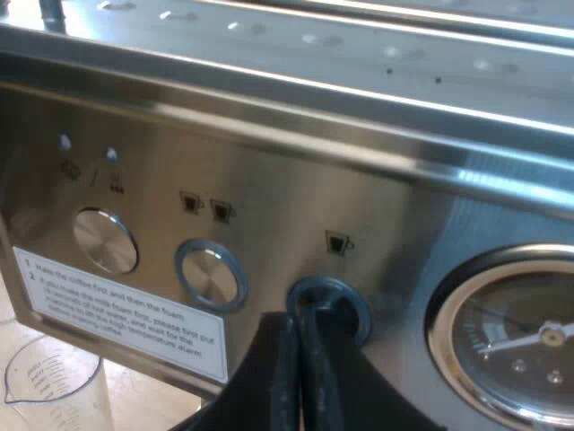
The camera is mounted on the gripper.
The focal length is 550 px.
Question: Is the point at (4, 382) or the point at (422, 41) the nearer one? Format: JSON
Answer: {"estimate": "point at (422, 41)"}

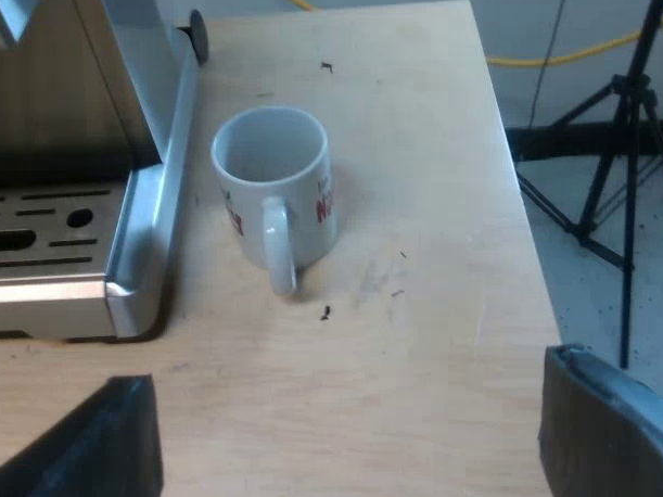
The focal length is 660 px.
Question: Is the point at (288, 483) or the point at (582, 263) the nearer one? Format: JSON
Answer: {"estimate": "point at (288, 483)"}

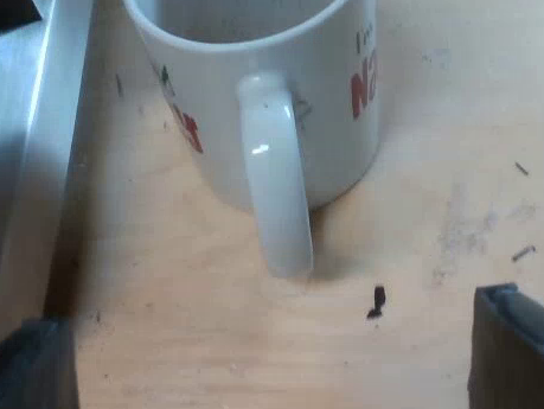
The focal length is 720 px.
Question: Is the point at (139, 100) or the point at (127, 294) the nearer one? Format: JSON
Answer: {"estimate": "point at (127, 294)"}

